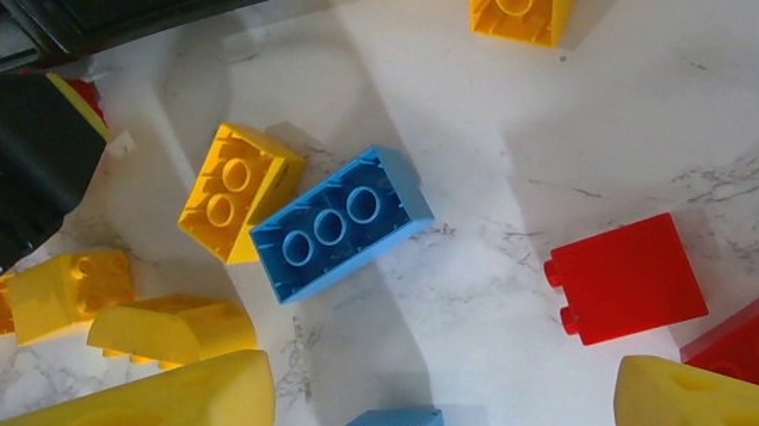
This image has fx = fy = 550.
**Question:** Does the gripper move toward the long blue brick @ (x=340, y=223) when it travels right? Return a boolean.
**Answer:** false

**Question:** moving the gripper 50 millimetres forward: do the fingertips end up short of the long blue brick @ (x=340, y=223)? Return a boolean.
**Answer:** true

